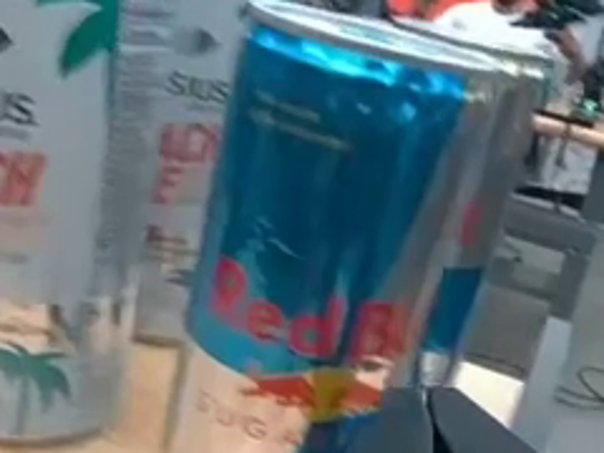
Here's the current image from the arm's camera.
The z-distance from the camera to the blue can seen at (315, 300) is 17.9 cm.
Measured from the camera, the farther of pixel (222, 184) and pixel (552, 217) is pixel (552, 217).
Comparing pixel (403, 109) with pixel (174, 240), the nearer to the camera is pixel (403, 109).
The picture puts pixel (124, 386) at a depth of 26.1 cm.
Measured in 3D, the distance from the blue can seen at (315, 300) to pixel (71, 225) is 7.4 cm.
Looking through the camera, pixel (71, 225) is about 21.5 cm away.
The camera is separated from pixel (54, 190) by 21.0 cm.
